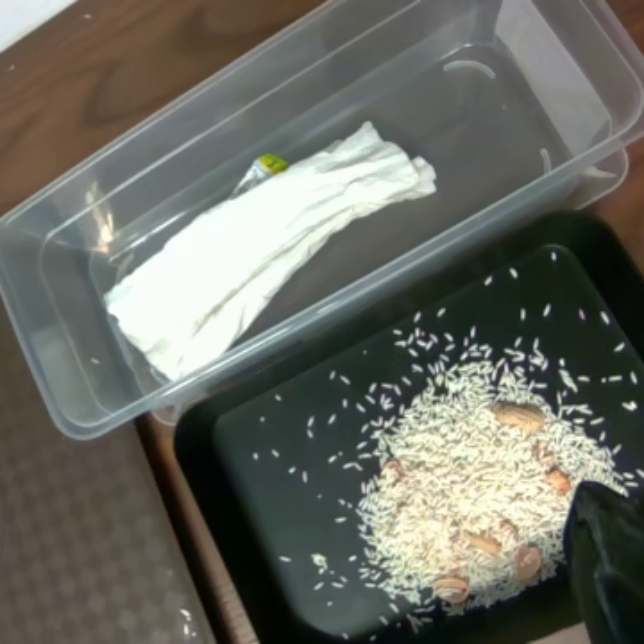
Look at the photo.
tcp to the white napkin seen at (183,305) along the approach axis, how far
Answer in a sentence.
Only counting the approach direction, the white napkin seen at (183,305) is forward of the fingertip plane by 25.0 cm.
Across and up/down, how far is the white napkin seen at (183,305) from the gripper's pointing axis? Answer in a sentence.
The in-plane displacement from the gripper axis to the white napkin seen at (183,305) amounts to 5.5 cm to the left and 6.6 cm down.
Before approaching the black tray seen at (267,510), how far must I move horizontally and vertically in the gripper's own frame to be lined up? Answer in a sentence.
To line the gripper up with the black tray seen at (267,510) in its own frame, it should move 0.4 cm to the left and 19.0 cm down.
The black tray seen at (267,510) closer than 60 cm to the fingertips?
Yep.
